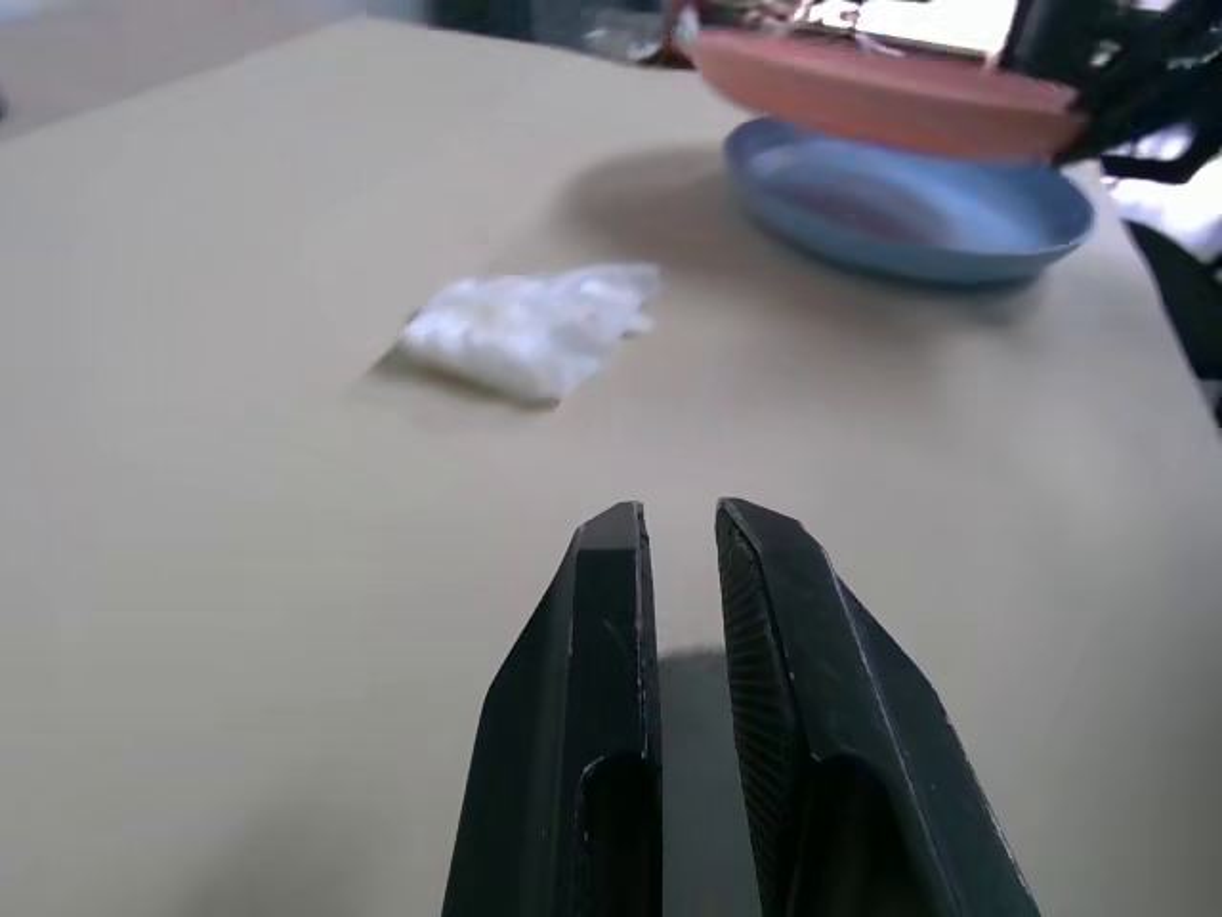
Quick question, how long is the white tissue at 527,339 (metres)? Best guess, 0.095 m.
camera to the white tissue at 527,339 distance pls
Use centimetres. Close to 27.4 cm.
